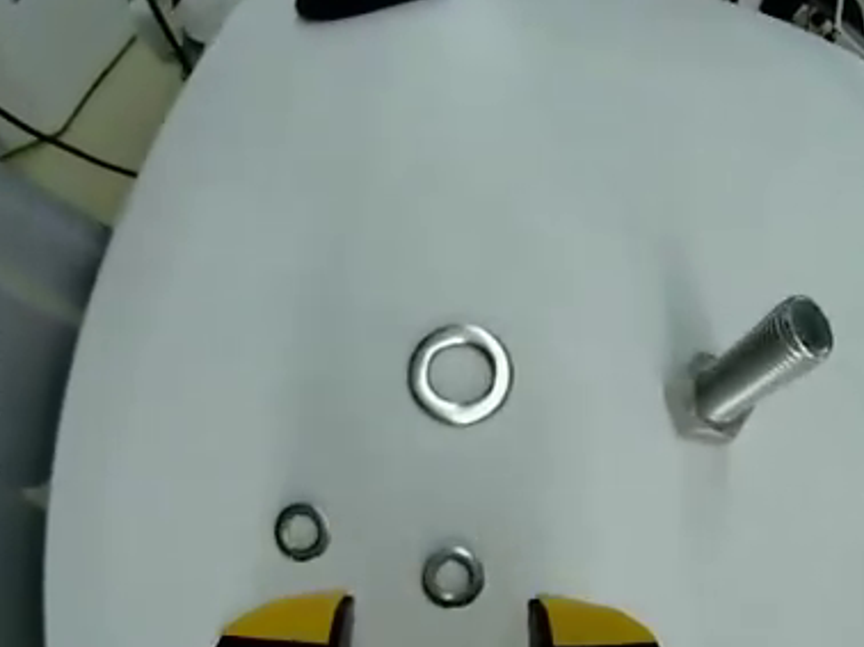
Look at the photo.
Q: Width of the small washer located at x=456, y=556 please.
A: My estimate is 0.019 meters.
